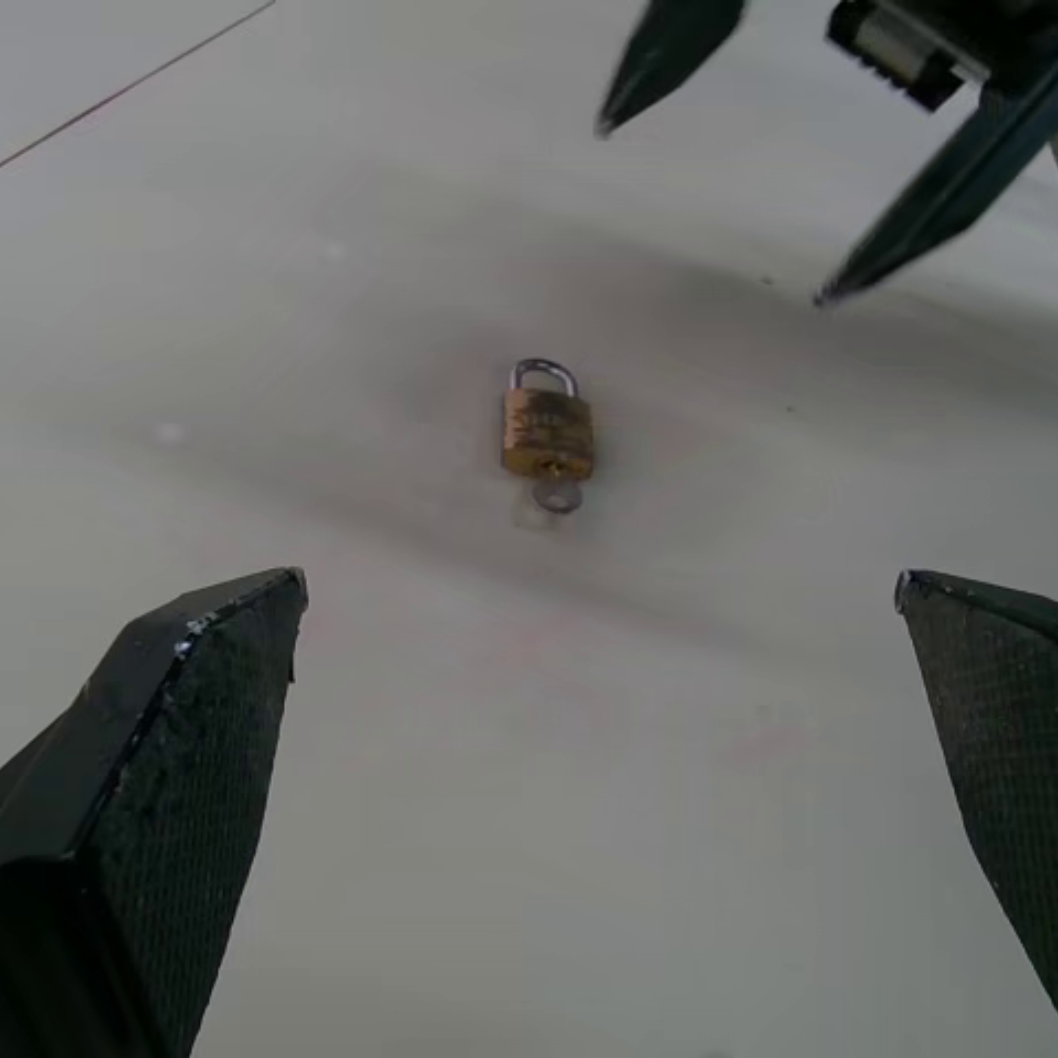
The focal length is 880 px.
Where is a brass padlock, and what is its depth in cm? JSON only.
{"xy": [549, 441], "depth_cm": 21.4}
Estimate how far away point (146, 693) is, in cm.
6.7
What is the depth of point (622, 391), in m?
0.242
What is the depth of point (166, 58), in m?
0.324
